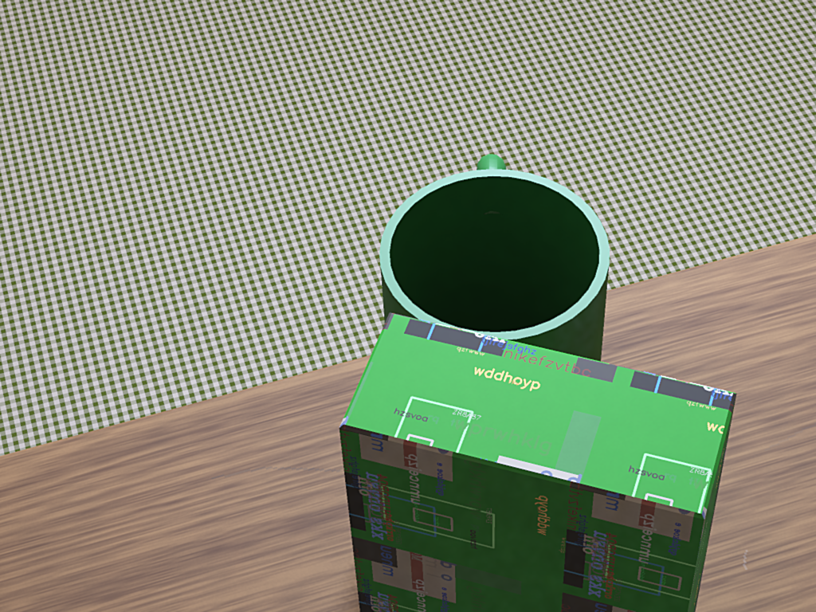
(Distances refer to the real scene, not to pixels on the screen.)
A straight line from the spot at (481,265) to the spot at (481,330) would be 3 centimeters long.
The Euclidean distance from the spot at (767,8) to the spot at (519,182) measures 131 centimeters.
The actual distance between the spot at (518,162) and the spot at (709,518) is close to 124 centimeters.
